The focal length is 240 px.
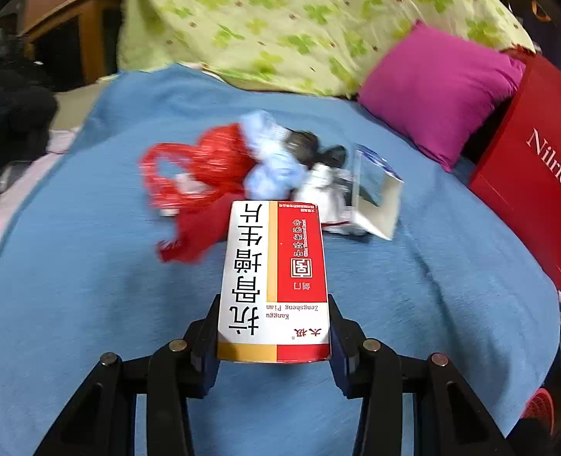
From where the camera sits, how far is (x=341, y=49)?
67.3 centimetres

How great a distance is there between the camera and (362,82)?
706 mm

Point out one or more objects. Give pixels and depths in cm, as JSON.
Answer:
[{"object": "blue blanket", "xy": [78, 284], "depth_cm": 15.0}, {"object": "red plastic bag", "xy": [202, 167], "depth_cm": 17.4}]

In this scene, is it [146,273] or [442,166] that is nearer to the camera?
[146,273]

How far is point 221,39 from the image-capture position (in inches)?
21.88

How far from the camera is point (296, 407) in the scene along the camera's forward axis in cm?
11.9

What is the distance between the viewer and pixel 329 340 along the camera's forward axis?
0.303 ft

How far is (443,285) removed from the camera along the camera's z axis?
18.9 centimetres

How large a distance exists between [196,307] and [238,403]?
0.08 meters

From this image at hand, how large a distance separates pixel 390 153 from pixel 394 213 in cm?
24.3

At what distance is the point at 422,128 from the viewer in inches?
15.60

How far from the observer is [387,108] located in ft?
1.56

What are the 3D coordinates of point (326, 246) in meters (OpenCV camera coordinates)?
(0.041, 0.016, 0.209)

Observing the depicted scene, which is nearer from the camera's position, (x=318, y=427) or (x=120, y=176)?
(x=318, y=427)

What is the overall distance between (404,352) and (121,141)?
1.580 feet

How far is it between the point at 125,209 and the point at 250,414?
0.23 m

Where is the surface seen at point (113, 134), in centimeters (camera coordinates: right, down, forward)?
(-32.0, -18.8, 35.2)

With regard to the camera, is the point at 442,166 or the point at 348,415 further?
the point at 442,166
